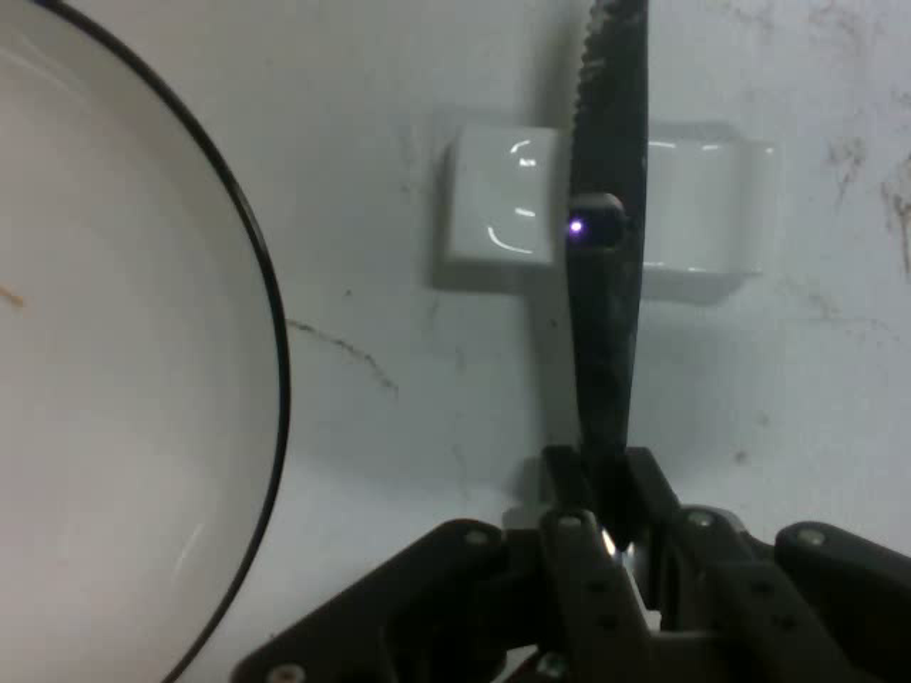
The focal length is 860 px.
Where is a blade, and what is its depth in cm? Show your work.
Position in the image: (605, 228)
Edge pixels: (568, 224), (642, 227)
Apparent size = √((642 - 568)² + (227 - 224)²) = 74 px
True size ≈ 1.4 cm
Distance = focal length × true size / apparent size = 860 × 1.4 / 74 = 16.3 cm
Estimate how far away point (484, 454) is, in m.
0.204
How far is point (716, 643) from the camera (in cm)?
10.6
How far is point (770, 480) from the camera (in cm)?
20.5
